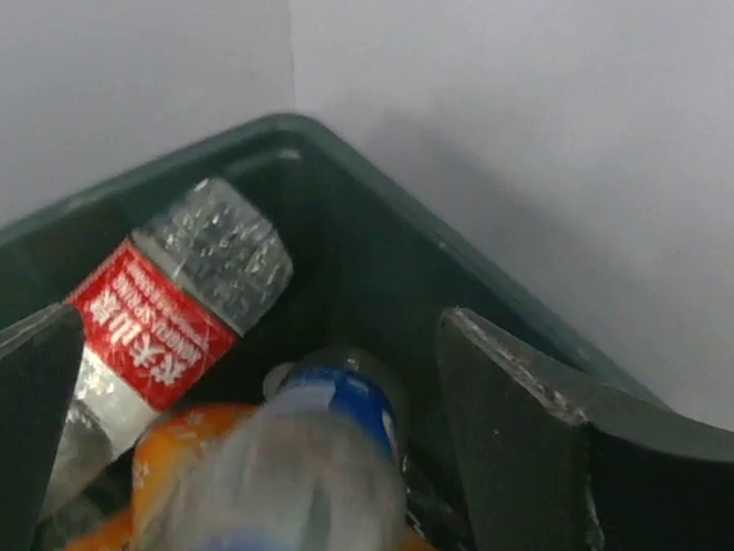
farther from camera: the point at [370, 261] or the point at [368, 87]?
the point at [368, 87]

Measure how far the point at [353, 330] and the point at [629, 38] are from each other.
183 millimetres

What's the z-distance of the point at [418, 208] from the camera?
281 millimetres

